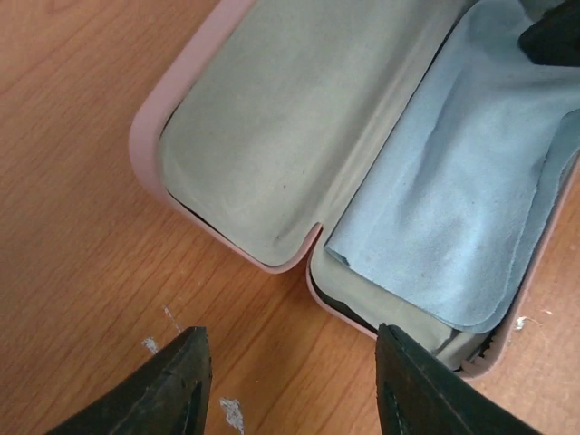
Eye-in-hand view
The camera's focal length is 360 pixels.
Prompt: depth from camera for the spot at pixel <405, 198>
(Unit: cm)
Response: Close to 13.1 cm.

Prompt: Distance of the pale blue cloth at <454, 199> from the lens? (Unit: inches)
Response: I'd estimate 5.0 in.

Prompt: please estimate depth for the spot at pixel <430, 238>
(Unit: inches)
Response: That's 5.0 in.

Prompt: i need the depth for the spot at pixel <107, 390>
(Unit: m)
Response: Roughly 0.127 m.

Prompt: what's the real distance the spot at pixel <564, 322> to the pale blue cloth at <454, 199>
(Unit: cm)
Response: 6.1 cm or so.

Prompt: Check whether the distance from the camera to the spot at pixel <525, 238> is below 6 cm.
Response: no

